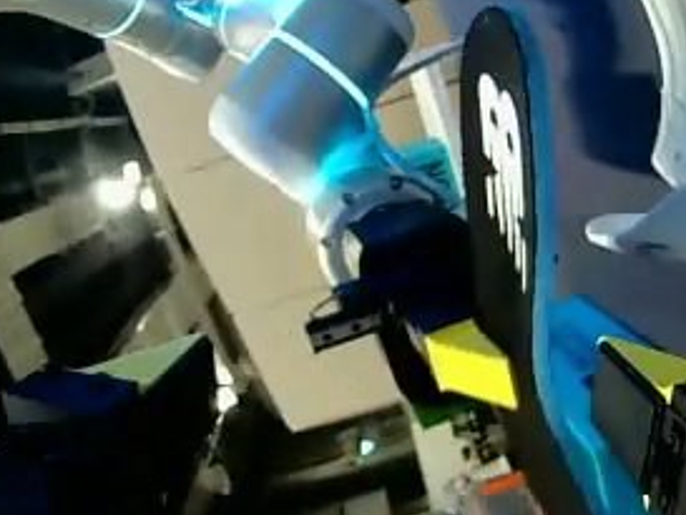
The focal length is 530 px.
**Question:** In the actual world, the insole at <503, 237> is how far from point <456, 440>?
**Answer:** 7.17 metres

**Question:** What's the range from the camera to point <71, 222>?
**Answer:** 5.62 metres

**Question:** What's the depth to the insole at <503, 237>?
**Answer:** 0.15 metres

**Question:** how far between point <209, 177> and point <589, 18>
**Answer:** 2.07 metres

**Question:** Tell me the distance between the camera and point <456, 440>.
**Answer:** 6.72 metres

**Question:** What distance is point <209, 177> from the camera at?
**Answer:** 2.32 metres

**Question:** For my depth test, please say which of point <589, 18> and point <302, 368> is the farther object.
**Answer:** Point <302, 368>

